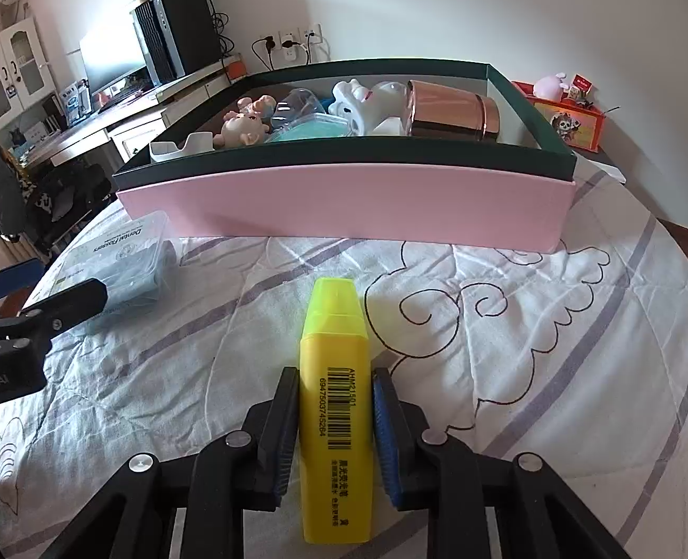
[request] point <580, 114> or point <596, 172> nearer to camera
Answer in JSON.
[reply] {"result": "point <596, 172>"}
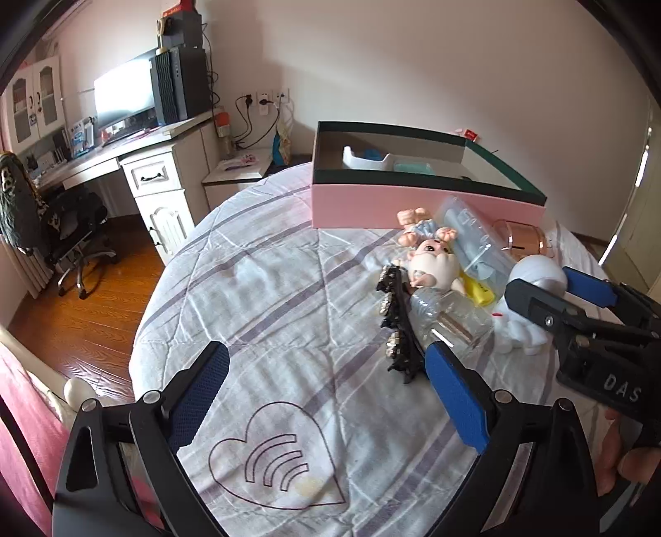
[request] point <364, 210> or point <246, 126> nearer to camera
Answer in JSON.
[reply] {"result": "point <364, 210>"}
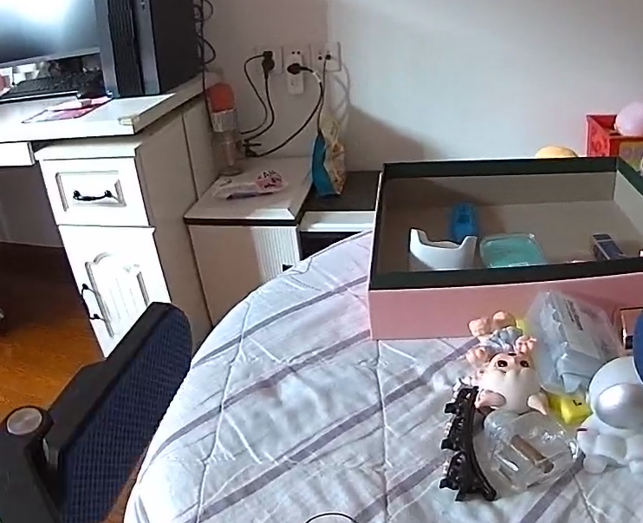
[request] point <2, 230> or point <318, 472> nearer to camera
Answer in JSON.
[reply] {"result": "point <318, 472>"}
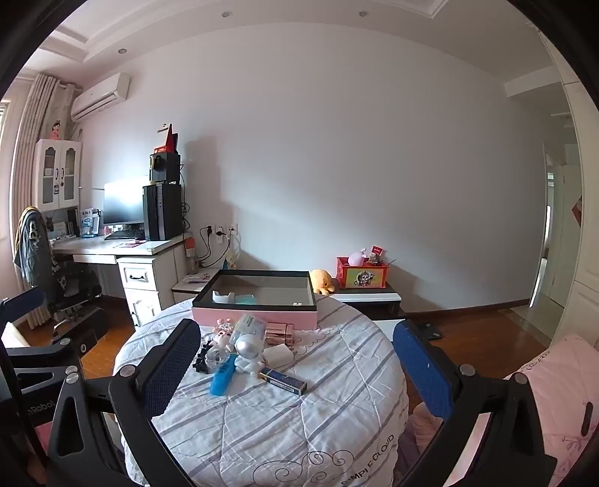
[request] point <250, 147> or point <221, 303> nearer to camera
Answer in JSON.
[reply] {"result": "point <221, 303>"}
